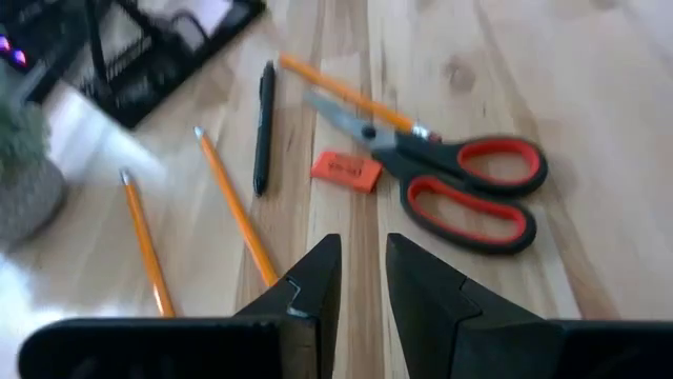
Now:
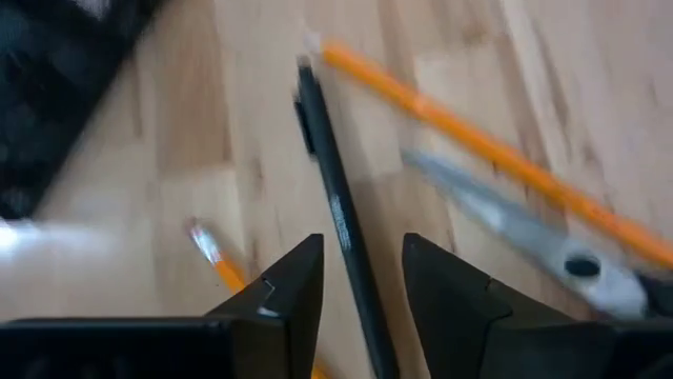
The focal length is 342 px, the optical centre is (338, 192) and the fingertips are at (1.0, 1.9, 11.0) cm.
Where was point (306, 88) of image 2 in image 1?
[267, 72]
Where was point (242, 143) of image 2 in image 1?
[233, 96]
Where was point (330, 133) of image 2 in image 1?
[272, 89]
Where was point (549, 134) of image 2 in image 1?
[375, 85]
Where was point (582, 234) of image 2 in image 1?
[378, 122]
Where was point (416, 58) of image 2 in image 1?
[323, 59]
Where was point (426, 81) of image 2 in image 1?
[324, 68]
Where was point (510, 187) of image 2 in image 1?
[349, 107]
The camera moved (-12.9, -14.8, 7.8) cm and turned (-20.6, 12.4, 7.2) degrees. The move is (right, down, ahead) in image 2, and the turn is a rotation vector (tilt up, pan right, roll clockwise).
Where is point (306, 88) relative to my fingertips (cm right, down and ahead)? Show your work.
Same point in image 1: (267, 72)
Lens distortion: small
Corrected for the turn = (267, 72) rotated by (20.6, -12.4, -7.2) degrees = (127, -95)
Disparity in y = -95 - 88 = -183 px
Pixels from centre = -95 - 192 = -287 px
Depth = (focal length * move down - pixels from centre * move ahead) / disparity = (342 * (-14.8) - (-287) * 7.8) / (-183) = (-5061.6 - (-2238.6)) / (-183) = -2823 / (-183) = 15.4 cm
Right of the camera = (x - centre x) * depth / focal length = (306 - 338) * 15.4 / 342 = -1.4 cm
Down from the camera = (y - centre y) * depth / focal length = (88 - 192) * 15.4 / 342 = -4.7 cm
From the fingertips = (right, down, depth) - fingertips = (-1.4, -4.7, 15.4) - (1.0, 1.9, 11.0) = (-2.4, -6.6, 4.4) cm
Is that point where the fingertips would close? no
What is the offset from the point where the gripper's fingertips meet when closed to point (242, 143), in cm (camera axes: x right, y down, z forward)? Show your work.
Same point in image 1: (233, 96)
Lens distortion: small
Corrected for the turn = (233, 96) rotated by (20.6, -12.4, -7.2) degrees = (87, -56)
Disparity in y = -56 - 143 = -199 px
Pixels from centre = -56 - 192 = -248 px
Depth = (focal length * move down - pixels from centre * move ahead) / disparity = (342 * (-14.8) - (-248) * 7.8) / (-199) = (-5061.6 - (-1934.4)) / (-199) = -3127.2 / (-199) = 15.7 cm
Right of the camera = (x - centre x) * depth / focal length = (242 - 338) * 15.7 / 342 = -4.4 cm
Down from the camera = (y - centre y) * depth / focal length = (143 - 192) * 15.7 / 342 = -2.2 cm
From the fingertips = (right, down, depth) - fingertips = (-4.4, -2.2, 15.7) - (1.0, 1.9, 11.0) = (-5.4, -4.1, 4.7) cm
Is that point where the fingertips would close? no
